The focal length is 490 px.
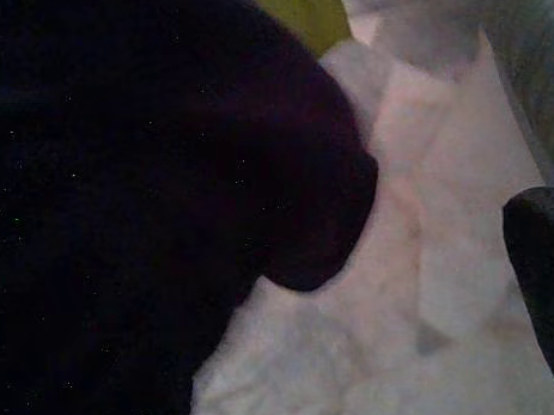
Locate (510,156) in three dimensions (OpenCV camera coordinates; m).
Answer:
(0.393, -0.086, 0.785)

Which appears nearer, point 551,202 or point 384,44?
point 551,202

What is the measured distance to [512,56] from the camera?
0.475 metres

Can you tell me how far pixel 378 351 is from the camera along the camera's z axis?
71.6cm

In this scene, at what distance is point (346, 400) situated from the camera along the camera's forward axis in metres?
0.699

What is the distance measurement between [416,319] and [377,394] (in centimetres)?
11.9

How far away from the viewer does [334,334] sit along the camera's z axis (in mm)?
749

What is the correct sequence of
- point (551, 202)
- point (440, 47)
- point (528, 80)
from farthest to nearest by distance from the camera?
point (440, 47), point (528, 80), point (551, 202)

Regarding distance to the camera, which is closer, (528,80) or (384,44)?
(528,80)

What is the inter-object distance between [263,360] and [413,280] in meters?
0.262

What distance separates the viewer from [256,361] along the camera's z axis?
770 mm

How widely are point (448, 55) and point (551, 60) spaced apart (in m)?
0.534

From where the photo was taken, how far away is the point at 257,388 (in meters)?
0.750

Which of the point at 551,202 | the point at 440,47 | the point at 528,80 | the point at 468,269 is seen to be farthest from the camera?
the point at 440,47

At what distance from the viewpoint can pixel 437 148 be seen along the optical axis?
837mm

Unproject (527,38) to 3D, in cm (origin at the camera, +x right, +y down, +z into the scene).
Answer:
(24.3, -16.4, 44.5)

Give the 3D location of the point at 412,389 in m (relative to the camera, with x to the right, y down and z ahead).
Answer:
(0.188, 0.251, 0.677)

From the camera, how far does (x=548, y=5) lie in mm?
416

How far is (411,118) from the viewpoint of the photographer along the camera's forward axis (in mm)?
878

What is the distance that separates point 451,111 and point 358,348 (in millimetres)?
450

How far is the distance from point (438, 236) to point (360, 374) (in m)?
0.247

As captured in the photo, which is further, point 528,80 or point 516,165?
point 516,165

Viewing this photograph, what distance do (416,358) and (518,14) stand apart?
474 mm
